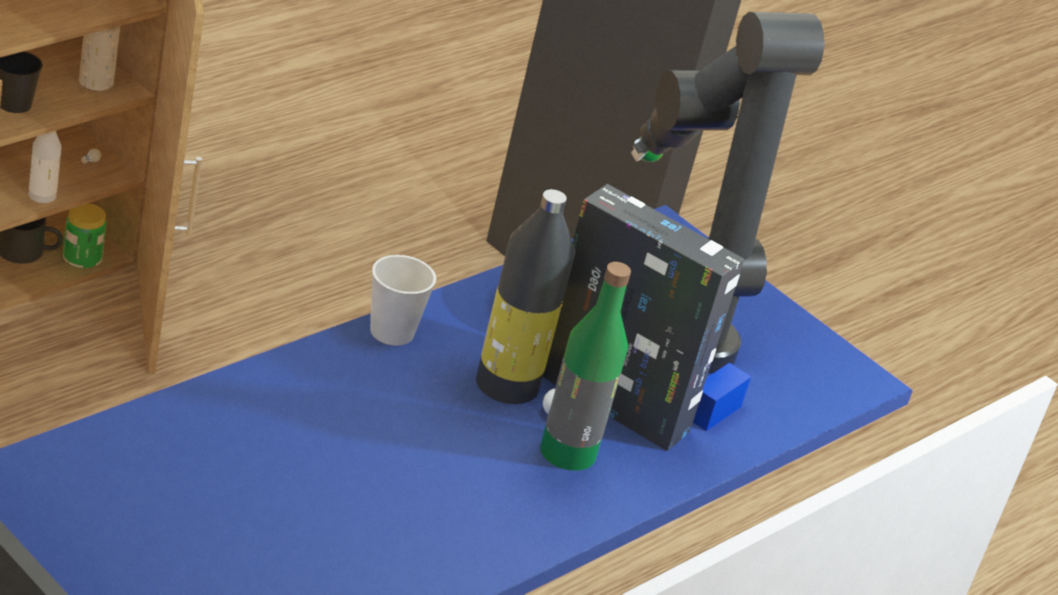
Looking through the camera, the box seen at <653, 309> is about 10 ft away.
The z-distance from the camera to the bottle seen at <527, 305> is 10 ft.
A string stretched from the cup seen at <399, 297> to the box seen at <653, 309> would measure 1 ft.
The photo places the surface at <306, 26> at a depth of 18 ft.
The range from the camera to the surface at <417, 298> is 10 ft.
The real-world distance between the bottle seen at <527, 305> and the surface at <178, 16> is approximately 5 ft.
